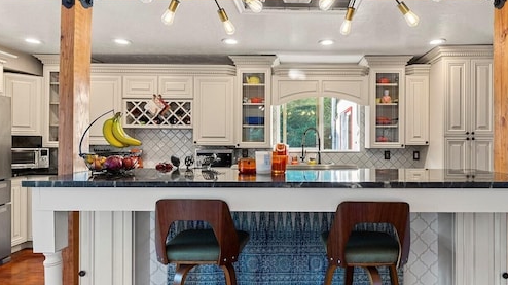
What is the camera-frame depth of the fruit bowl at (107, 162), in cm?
199.6
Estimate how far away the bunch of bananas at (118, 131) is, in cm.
228.3
